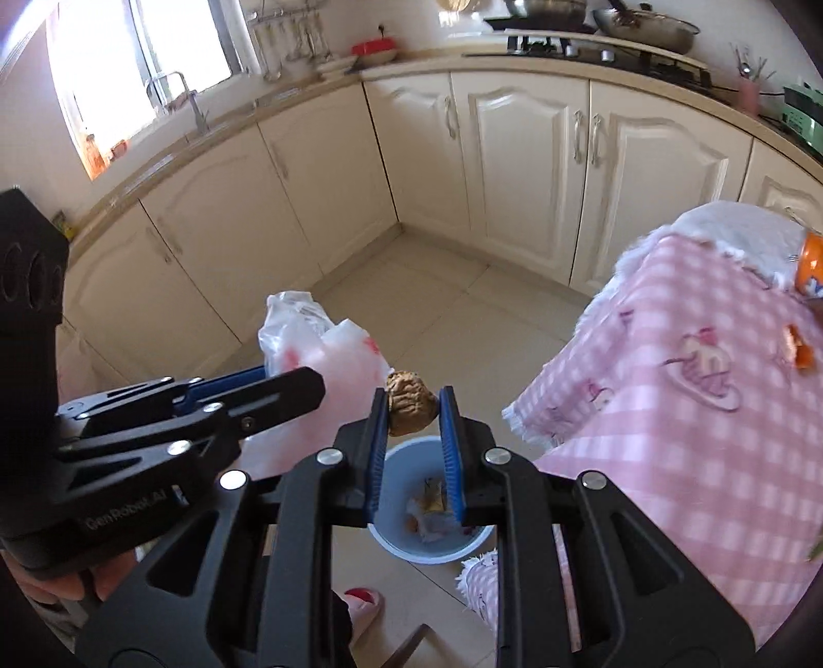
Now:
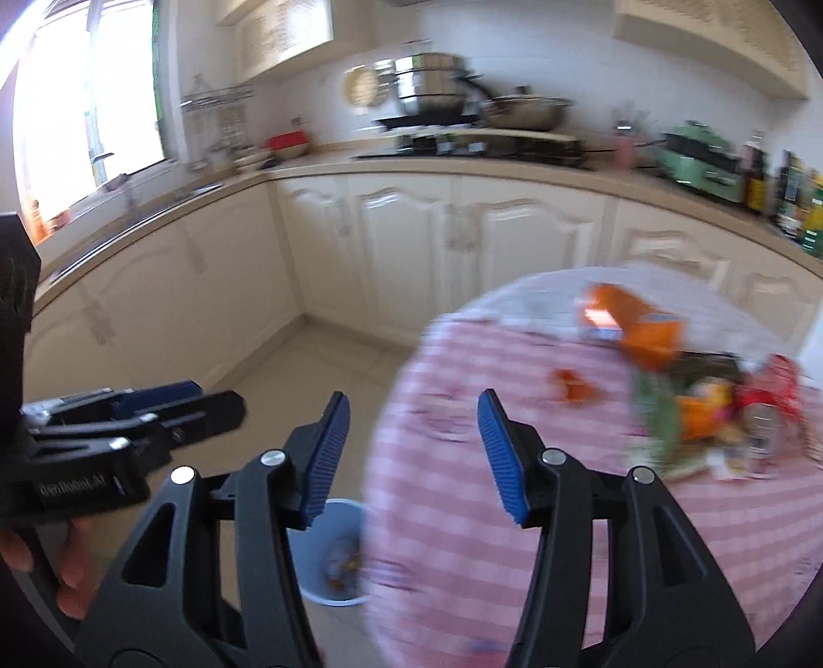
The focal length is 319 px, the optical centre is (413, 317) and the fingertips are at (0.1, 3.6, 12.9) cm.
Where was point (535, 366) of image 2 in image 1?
[765, 314]
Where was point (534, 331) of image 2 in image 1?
[752, 268]
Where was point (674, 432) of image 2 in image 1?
out of view
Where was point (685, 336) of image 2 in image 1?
out of view
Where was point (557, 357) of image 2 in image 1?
[777, 307]
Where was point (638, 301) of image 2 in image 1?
out of view
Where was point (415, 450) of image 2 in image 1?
[688, 424]
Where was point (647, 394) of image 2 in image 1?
out of view
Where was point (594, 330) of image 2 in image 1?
[808, 281]
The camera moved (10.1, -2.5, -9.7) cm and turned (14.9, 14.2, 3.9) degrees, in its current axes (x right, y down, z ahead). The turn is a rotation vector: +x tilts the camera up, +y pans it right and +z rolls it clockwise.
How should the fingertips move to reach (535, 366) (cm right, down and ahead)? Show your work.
In image 1: (765, 314)
Lens distortion: too large to triangulate
Estimated depth ≈ 26.4 cm
Right of the camera ≈ 10.7 cm
Down from the camera ≈ 4.4 cm
Offset = (right, down, depth) − fingertips = (10.7, 4.4, 26.4) − (0.1, 3.6, 12.9) = (10.6, 0.8, 13.5) cm
Between the fingers? no
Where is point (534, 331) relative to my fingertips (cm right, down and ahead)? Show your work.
In image 1: (752, 268)
Lens distortion: too large to triangulate
Estimated depth ≈ 30.0 cm
Right of the camera ≈ 12.1 cm
Down from the camera ≈ 1.4 cm
Offset = (right, down, depth) − fingertips = (12.1, 1.4, 30.0) − (0.1, 3.6, 12.9) = (12.0, -2.2, 17.1) cm
Between the fingers? no
